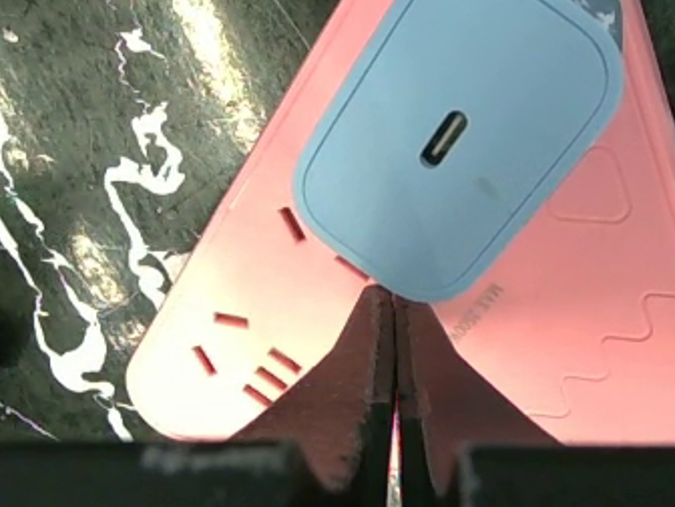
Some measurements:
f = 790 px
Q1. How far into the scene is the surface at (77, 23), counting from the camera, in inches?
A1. 6.8 inches.

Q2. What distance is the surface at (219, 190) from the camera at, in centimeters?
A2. 18.9 centimeters.

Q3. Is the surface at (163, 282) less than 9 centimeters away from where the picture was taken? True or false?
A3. False.

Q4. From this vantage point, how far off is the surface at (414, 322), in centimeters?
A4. 12.3 centimeters.

